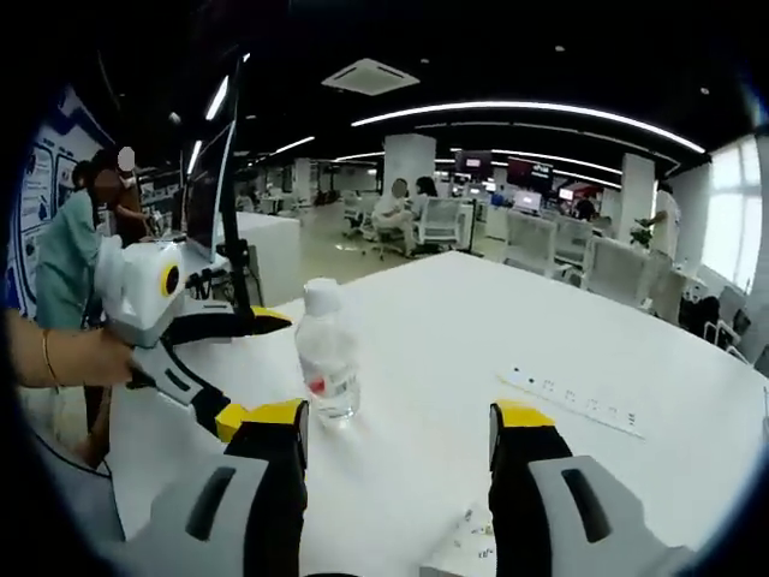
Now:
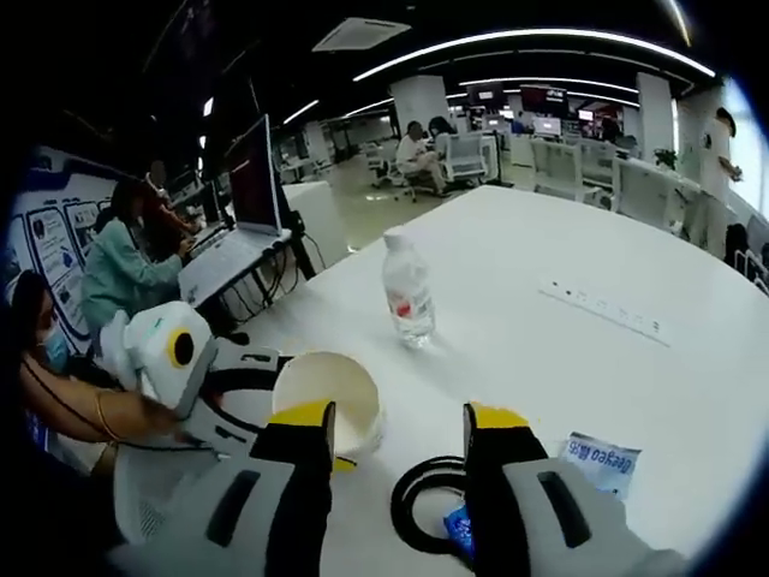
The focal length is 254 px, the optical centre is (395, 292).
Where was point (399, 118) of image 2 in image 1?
[385, 173]
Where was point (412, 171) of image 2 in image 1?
[385, 227]
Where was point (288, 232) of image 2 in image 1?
[224, 261]
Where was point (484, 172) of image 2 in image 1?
[456, 240]
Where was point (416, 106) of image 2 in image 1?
[404, 164]
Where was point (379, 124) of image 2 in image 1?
[365, 175]
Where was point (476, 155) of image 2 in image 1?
[451, 221]
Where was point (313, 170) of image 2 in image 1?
[292, 206]
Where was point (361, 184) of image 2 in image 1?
[332, 231]
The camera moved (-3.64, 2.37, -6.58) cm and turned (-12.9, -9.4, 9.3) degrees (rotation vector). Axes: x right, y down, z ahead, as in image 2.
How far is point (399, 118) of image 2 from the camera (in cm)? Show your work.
In image 1: (385, 173)
Lens distortion: too large to triangulate
Depth by eye ~ 463.4 cm
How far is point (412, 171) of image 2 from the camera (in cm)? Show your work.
In image 1: (385, 227)
Lens distortion: too large to triangulate
Depth by eye ~ 306.4 cm
